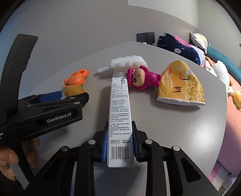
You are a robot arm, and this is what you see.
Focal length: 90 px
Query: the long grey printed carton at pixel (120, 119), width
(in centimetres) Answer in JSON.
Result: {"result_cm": 2.7}
